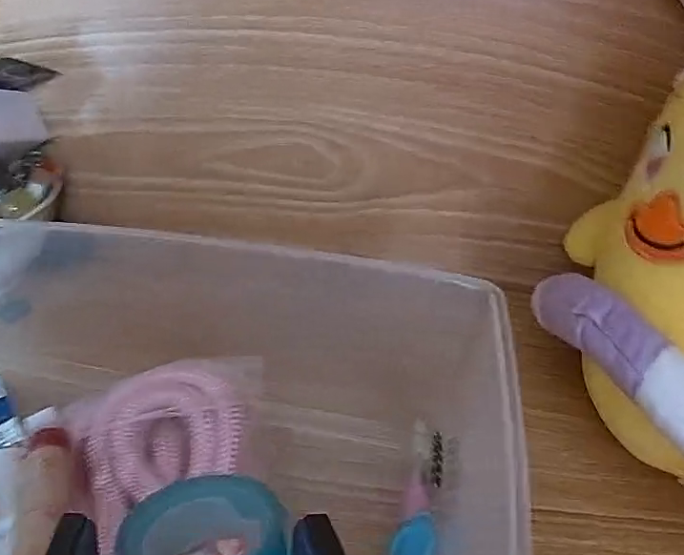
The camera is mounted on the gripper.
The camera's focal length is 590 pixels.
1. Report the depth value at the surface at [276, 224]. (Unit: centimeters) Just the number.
33.7
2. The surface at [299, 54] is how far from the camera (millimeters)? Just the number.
288
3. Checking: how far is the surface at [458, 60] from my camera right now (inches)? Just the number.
11.2
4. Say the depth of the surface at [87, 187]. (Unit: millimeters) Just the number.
327
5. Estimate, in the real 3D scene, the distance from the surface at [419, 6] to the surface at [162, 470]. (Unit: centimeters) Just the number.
24.0
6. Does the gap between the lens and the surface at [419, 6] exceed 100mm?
yes
